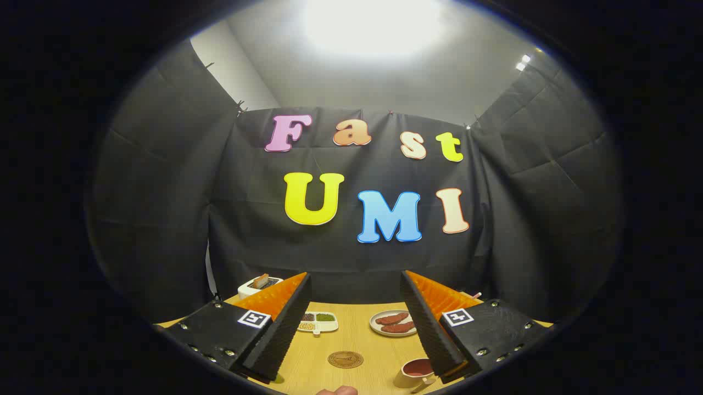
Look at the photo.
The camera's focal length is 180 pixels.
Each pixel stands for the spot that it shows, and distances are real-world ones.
From pixel (419,100) to pixel (445,132) it is 39.2 inches.
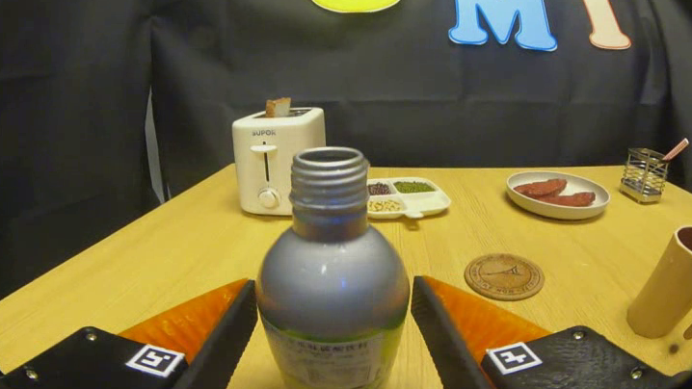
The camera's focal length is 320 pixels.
From pixel (271,16) to pixel (361,380) it is 32.5 inches.
